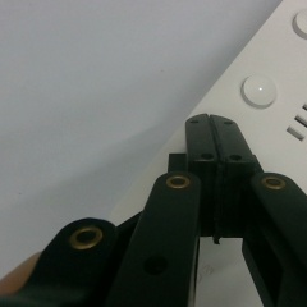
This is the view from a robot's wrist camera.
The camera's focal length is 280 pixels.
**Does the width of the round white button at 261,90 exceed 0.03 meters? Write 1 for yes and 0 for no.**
0

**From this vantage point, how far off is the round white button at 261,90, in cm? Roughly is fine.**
12

